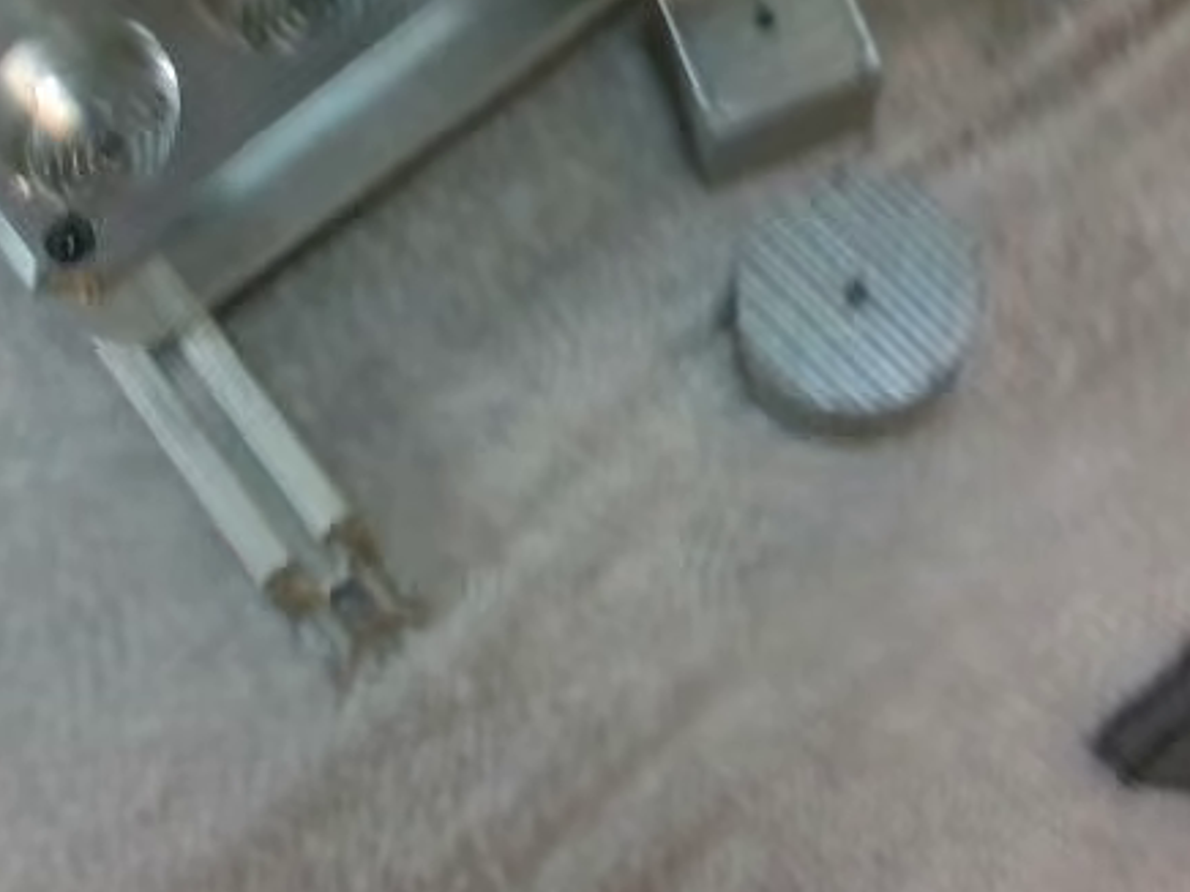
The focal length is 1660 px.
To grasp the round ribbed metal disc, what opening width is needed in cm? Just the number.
4.9

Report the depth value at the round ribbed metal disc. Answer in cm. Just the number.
34.5

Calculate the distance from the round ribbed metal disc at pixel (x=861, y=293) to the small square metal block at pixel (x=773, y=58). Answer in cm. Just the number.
5.5

